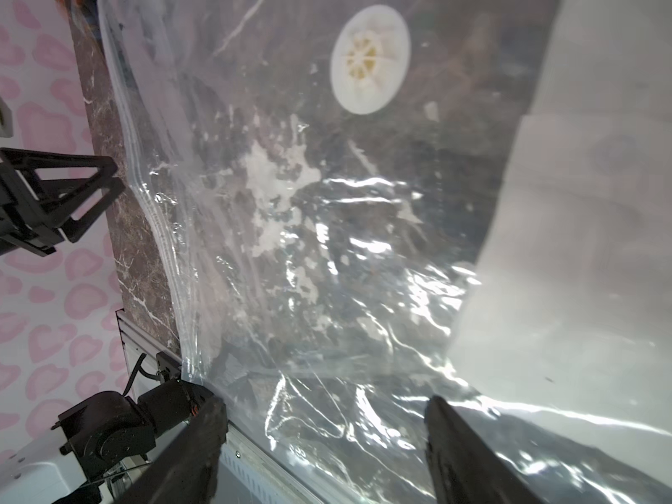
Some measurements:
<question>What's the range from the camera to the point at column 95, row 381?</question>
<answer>Roughly 23.8 inches.</answer>
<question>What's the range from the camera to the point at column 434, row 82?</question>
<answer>Roughly 6.4 inches.</answer>
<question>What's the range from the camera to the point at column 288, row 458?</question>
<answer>Roughly 12.6 inches.</answer>
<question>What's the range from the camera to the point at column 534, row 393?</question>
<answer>Roughly 6.4 inches.</answer>
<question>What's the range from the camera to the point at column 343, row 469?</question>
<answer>Roughly 10.6 inches.</answer>
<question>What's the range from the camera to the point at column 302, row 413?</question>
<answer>Roughly 11.4 inches.</answer>
